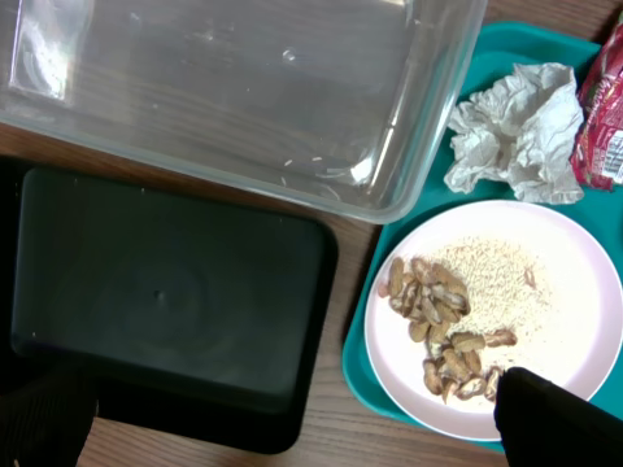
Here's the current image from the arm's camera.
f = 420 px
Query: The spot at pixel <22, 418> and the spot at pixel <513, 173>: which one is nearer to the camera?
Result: spot at pixel <22, 418>
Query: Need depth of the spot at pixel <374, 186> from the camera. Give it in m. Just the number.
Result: 0.318
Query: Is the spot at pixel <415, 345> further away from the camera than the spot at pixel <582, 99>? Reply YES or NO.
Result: YES
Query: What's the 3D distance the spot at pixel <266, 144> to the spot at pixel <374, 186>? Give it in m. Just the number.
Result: 0.087
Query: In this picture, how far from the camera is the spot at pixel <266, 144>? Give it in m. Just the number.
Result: 0.319
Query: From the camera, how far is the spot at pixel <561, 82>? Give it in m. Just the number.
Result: 0.263
